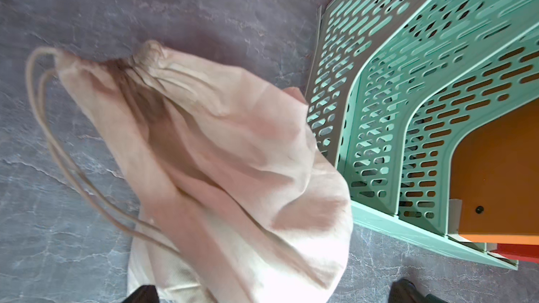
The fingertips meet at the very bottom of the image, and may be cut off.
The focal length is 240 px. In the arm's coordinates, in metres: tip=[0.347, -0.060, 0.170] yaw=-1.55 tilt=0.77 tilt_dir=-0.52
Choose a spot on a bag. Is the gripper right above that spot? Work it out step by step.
Bag: pixel (241, 233)
Going straight down, the gripper lands at: (251, 278)
Gap right in the image ≈ -0.005 m
Gap up in the image ≈ 0.020 m
Image right, in the arm's axes = (cos(yaw), sin(yaw)) = (cos(-1.55), sin(-1.55)) = (0.021, -1.000)
Image up, in the arm's axes = (-sin(yaw), cos(yaw)) = (1.000, 0.021)
Move = gap right × image right + gap up × image up = -0.005 × (0.021, -1.000) + 0.020 × (1.000, 0.021) = (0.020, 0.005) m
Goal = tip + move = (0.347, -0.060) + (0.020, 0.005) = (0.367, -0.055) m
Length of the move = √(0.020² + 0.005²) = 0.021 m
Lined up (within 0.02 m)? 0.021 ≥ 0.02, so no
